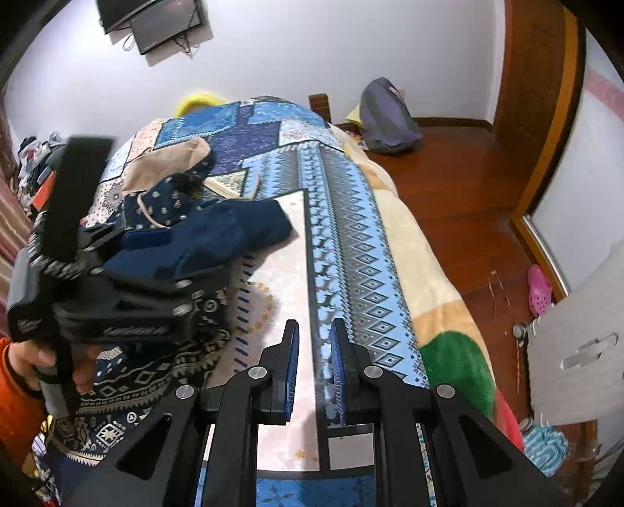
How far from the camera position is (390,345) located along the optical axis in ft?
0.585

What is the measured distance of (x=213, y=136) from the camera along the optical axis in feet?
1.733

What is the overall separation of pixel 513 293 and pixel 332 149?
0.849 metres

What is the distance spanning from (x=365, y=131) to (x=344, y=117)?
9.53 inches

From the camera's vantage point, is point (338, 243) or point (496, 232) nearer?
point (338, 243)

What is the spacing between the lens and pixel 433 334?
18.9cm

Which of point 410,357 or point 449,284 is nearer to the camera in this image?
point 410,357

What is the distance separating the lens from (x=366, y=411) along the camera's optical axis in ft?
0.203

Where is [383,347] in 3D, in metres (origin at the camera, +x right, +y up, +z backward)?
(0.055, -0.066, -0.177)

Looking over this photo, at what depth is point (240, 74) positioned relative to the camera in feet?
3.270

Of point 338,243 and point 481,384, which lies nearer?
point 481,384

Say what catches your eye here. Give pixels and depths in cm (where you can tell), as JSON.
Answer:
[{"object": "garment", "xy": [218, 233], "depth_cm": 21.6}, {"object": "wooden floor", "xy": [468, 187], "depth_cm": 102.1}, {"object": "grey bag", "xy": [385, 116], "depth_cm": 110.0}, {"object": "TV", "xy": [155, 19]}]

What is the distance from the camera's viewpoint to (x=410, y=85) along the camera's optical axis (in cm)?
114.9

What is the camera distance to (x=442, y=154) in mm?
1195

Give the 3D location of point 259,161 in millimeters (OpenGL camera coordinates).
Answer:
(-94, 176, -380)

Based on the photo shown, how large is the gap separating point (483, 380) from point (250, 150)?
1.575 ft

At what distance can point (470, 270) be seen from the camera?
78.0 centimetres

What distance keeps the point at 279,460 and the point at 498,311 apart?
0.872 m
